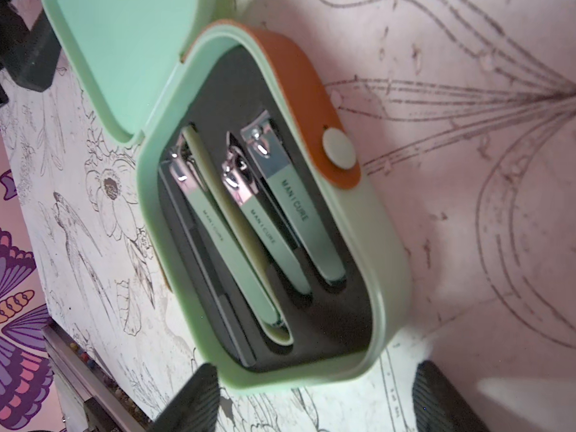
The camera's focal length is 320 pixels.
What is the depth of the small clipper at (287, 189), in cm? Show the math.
True size ≈ 5.3 cm
Opposite edges: (253, 122), (334, 282)
Size in pixels = √((334 - 253)² + (282 - 122)²) = 179 px
Distance = focal length · true size / size in pixels = 320 · 5.3 / 179 = 9.5 cm
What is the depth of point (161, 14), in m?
0.13
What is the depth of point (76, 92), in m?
0.23
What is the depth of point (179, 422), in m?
0.07
